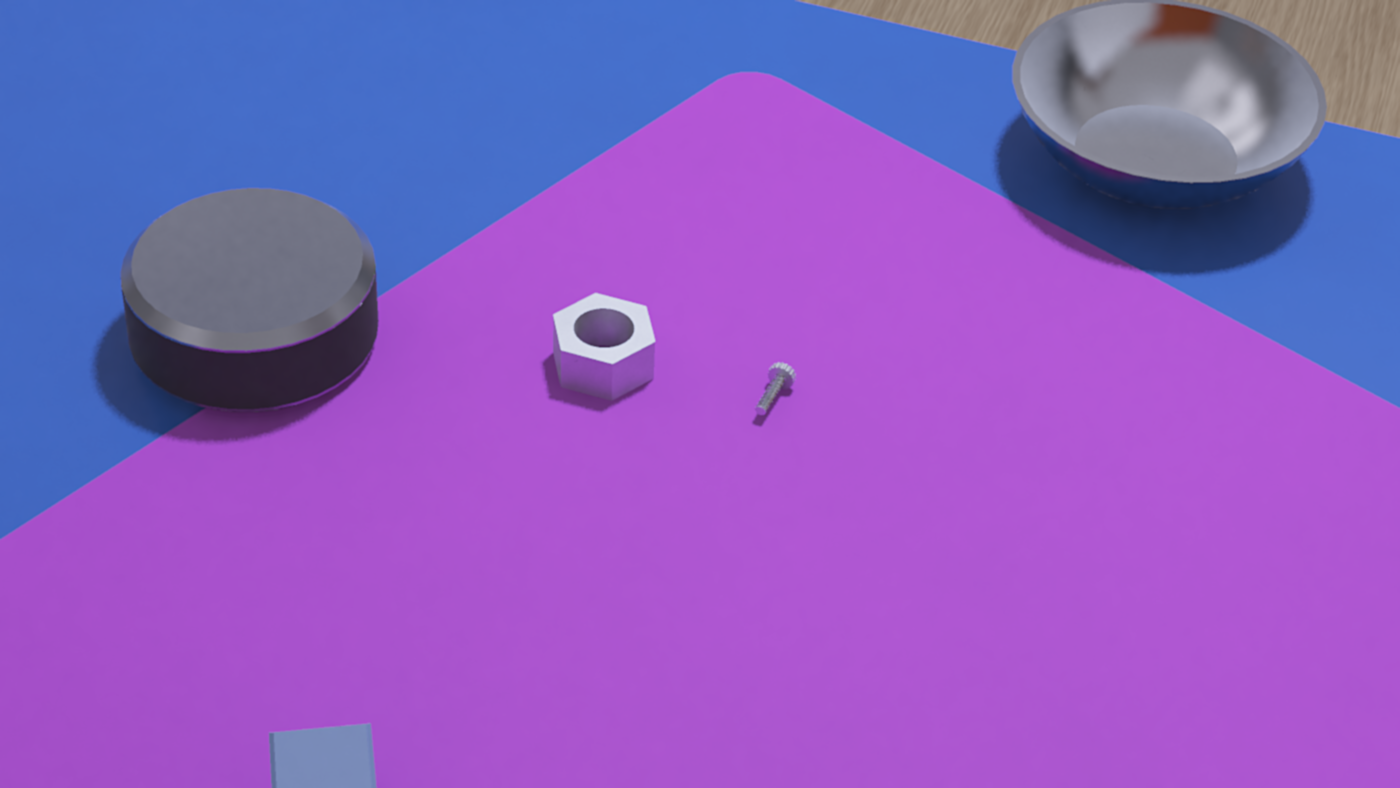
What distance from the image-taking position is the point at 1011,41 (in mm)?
2389

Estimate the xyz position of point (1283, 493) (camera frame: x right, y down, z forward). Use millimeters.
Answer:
(193, 33, 896)

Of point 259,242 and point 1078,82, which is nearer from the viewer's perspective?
point 259,242

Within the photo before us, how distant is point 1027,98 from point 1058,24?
4.2 cm

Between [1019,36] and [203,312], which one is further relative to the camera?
[1019,36]

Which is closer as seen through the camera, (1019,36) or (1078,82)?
(1078,82)

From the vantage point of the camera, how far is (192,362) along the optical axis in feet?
2.915

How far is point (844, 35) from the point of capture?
1085 millimetres

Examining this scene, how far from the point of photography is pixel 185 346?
88.5 centimetres

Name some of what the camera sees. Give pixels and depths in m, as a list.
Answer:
- nut (603, 330): 0.933 m
- bolt (778, 382): 0.918 m

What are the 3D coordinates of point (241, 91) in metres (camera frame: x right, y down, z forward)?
(-0.176, -0.116, 1.041)

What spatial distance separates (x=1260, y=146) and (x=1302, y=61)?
1.40 inches

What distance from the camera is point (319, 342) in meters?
0.893

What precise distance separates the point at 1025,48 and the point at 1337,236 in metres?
0.135

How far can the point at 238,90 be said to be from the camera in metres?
1.041

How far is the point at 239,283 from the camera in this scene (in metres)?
0.901

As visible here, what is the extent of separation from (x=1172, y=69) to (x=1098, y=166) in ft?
0.329

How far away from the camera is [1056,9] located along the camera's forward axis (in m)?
2.430
